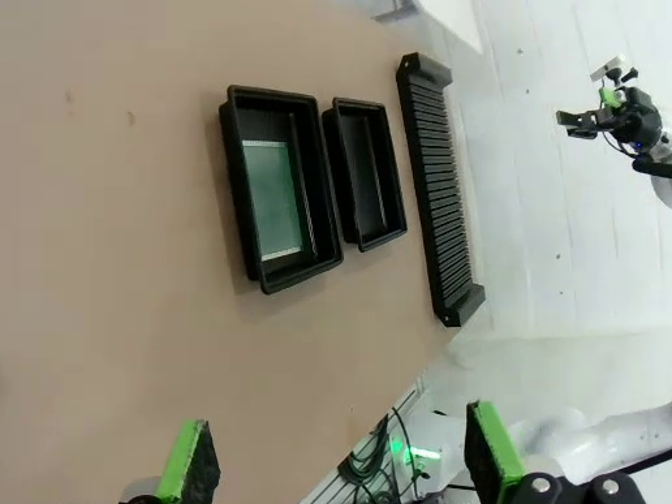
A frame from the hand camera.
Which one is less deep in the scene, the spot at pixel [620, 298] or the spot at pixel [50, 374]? spot at pixel [50, 374]
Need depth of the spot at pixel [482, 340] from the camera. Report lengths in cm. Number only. 199.4
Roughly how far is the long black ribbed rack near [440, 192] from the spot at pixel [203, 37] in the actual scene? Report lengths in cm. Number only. 53.0
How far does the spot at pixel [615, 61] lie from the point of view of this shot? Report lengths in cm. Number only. 62.9
